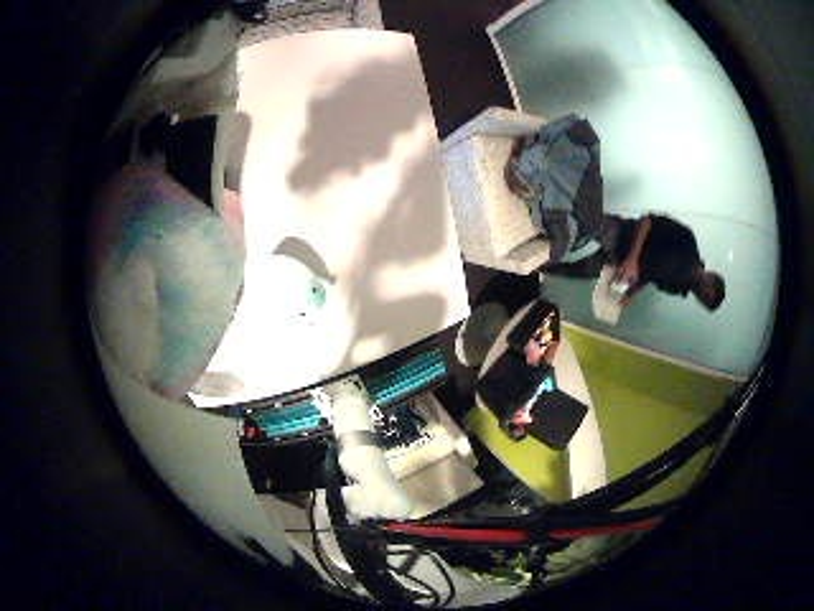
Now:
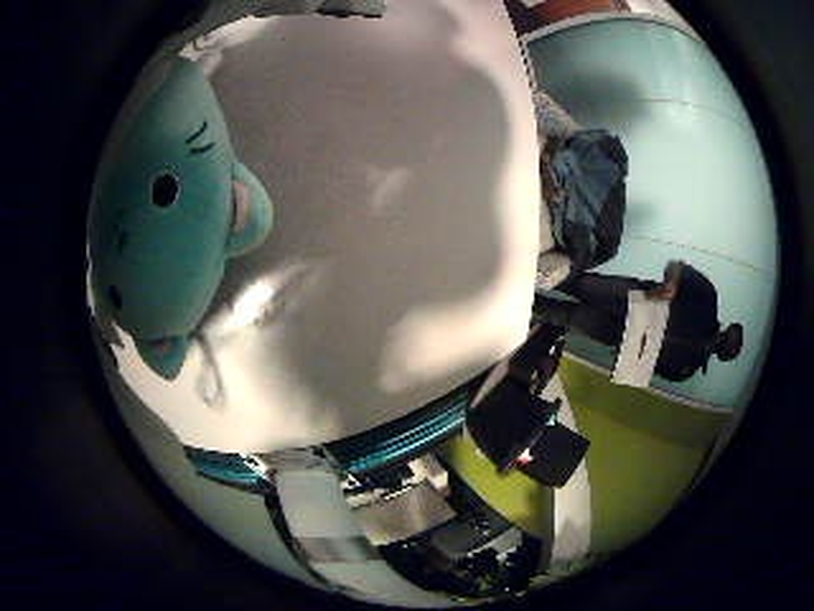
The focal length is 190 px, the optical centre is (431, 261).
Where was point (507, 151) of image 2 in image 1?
[424, 220]
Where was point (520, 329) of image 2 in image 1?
[460, 307]
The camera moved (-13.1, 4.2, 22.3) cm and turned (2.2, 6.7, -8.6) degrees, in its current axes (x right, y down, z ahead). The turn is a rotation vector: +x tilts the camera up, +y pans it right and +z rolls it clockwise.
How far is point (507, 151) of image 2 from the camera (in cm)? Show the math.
In image 1: (424, 220)
Lens distortion: too large to triangulate
Depth by eye ≈ 17.8 cm
